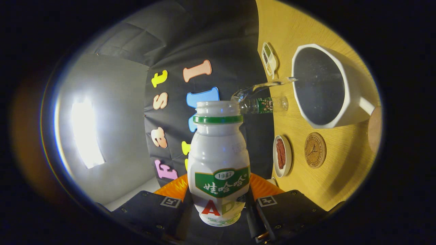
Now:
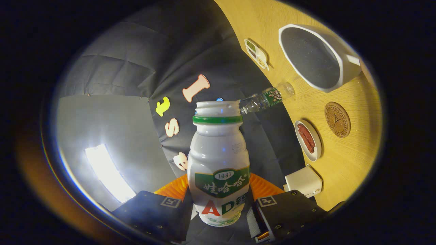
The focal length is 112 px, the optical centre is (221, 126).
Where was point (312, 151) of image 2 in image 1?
[281, 167]
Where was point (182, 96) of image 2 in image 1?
[181, 74]
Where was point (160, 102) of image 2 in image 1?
[159, 74]
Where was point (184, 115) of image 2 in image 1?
[176, 92]
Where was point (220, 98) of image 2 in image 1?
[215, 88]
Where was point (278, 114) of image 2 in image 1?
[263, 120]
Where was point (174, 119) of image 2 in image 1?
[165, 94]
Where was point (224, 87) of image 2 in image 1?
[224, 79]
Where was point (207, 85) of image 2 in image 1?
[208, 72]
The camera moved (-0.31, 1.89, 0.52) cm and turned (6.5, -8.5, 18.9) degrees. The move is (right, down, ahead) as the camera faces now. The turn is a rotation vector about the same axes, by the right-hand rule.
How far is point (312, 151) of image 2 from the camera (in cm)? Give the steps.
Same point in image 1: (281, 167)
Lens distortion: too large to triangulate
Depth by eye ~ 28.9 cm
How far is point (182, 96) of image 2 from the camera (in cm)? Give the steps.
Same point in image 1: (181, 74)
Lens distortion: too large to triangulate
Depth by eye ~ 93.0 cm
